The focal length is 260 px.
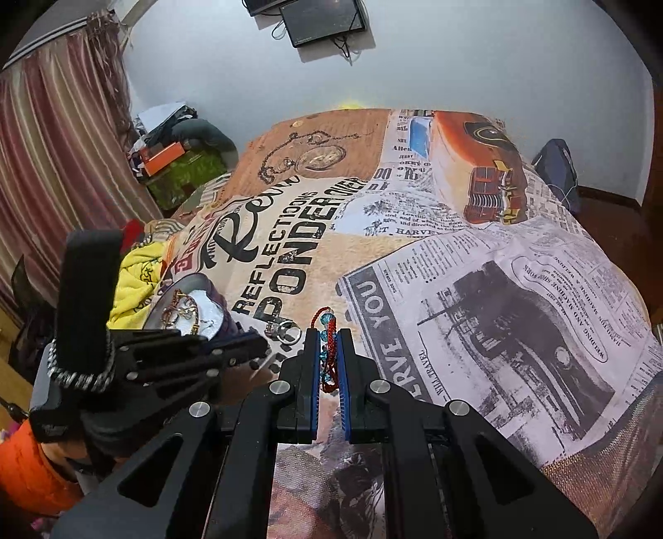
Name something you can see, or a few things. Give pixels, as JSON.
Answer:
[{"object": "red beaded bracelet", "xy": [327, 353]}]

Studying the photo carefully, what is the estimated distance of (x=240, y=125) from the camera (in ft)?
4.847

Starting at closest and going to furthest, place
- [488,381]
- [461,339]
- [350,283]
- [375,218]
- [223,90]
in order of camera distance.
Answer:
[488,381] → [461,339] → [350,283] → [375,218] → [223,90]

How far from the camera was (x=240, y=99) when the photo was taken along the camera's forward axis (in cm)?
132.5

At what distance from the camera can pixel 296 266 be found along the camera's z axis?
260mm

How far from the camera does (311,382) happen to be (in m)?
0.082

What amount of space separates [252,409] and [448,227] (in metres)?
0.261

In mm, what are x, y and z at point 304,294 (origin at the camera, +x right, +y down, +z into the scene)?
(-18, 19, 241)

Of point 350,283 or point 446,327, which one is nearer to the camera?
point 446,327

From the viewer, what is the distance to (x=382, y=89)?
42.46 inches

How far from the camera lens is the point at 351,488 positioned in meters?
0.120

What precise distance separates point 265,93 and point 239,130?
35.7cm

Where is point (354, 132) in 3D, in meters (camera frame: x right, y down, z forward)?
(0.084, -0.389, 0.620)

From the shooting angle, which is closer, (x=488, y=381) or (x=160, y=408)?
(x=160, y=408)

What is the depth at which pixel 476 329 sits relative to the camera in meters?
0.171

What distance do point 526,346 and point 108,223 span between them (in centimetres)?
217.3

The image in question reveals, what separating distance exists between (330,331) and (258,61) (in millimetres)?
1670

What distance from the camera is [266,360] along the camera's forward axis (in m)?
0.208
